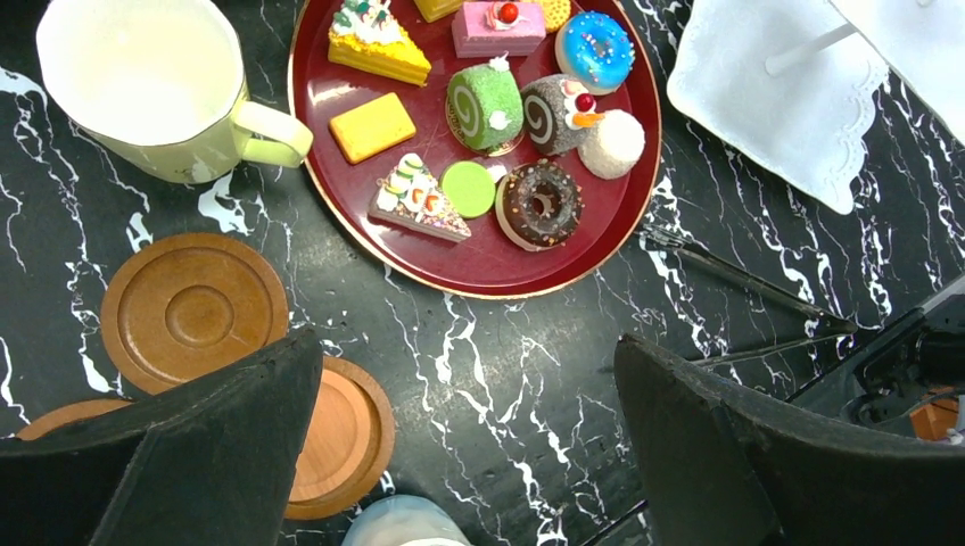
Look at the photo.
### If a scanner read the photo column by column starting from the left, which would it reach first: the pale-yellow mug or the chocolate doughnut at column 537, row 196?
the pale-yellow mug

### With focus locked on the pale-yellow mug, does the blue doughnut at column 594, row 46 sit in front of the focus or behind the focus?
behind the focus

### From the camera's angle, does the chocolate doughnut at column 537, row 196 head right if it's pushed away from the pale-yellow mug?
yes

### To hold on to the round brown saucer at column 196, row 304 with a single half-width crop, which side should I cut away, left or right?
right

